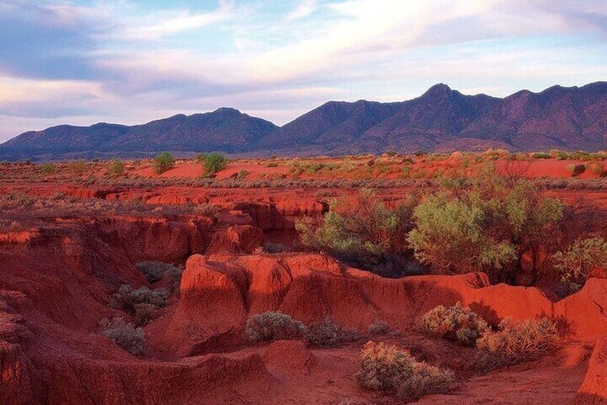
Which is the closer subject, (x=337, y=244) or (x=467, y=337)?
(x=467, y=337)

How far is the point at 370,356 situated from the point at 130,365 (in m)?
3.83

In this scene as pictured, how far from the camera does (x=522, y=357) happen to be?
10.7 metres

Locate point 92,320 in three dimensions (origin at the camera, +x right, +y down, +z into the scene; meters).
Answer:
(-4.85, 2.70, 13.58)

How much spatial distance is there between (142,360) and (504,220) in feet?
37.2

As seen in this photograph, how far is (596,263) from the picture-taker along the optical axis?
15.6 m

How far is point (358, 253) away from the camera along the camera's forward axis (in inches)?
718

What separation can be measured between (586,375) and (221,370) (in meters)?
4.91

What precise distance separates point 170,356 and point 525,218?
10518 mm

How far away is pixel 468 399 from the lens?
8484 mm

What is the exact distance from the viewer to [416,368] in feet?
30.8

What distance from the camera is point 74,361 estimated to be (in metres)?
7.53

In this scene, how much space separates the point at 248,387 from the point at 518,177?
13.0 meters

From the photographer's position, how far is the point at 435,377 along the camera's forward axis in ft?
30.1

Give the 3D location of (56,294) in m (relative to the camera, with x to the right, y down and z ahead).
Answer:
(-5.51, 2.06, 13.18)

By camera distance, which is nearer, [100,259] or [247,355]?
[247,355]

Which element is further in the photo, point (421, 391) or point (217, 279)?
point (217, 279)

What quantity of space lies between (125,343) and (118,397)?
3.37m

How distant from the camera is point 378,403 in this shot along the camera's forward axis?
875 cm

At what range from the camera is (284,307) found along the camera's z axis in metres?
13.5

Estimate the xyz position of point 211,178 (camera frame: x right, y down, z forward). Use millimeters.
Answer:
(-9719, -2571, 62375)

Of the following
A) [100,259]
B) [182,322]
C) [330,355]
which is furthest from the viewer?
[100,259]

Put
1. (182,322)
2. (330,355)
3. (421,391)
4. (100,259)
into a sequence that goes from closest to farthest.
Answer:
1. (421,391)
2. (330,355)
3. (182,322)
4. (100,259)
